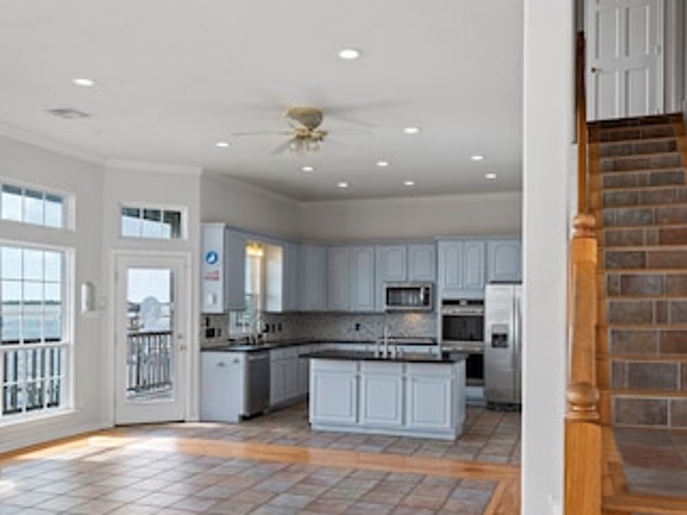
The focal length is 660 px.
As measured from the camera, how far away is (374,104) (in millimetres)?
5493

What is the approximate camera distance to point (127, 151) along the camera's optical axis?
23.6 feet

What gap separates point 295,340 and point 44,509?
18.7ft

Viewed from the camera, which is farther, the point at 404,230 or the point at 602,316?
the point at 404,230

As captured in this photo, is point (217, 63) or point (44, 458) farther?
point (44, 458)

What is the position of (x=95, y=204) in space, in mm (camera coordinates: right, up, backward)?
(-2735, 565, -7411)

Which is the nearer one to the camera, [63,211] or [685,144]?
[685,144]

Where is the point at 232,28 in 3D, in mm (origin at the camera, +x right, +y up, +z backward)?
(-653, 1354, -4034)

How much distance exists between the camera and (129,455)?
19.8ft

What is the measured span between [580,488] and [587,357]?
333mm

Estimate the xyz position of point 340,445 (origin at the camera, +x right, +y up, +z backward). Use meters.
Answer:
(-0.03, -1.89, -6.48)

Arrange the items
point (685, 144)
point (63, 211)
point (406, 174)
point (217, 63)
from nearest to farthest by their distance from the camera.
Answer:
point (217, 63)
point (685, 144)
point (63, 211)
point (406, 174)

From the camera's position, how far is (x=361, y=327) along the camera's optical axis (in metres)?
10.1

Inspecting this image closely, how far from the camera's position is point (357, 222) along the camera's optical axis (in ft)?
33.8

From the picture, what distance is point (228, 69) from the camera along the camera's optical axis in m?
4.75

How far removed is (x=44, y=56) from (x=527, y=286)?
3.67m

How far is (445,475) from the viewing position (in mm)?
5334

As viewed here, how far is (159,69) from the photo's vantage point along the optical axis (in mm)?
4758

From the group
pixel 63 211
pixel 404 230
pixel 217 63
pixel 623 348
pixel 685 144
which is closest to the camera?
pixel 623 348

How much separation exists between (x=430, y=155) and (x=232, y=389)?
140 inches

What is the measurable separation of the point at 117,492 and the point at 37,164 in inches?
137

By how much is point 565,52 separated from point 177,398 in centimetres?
645

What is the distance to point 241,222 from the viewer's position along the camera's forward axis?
8.83m
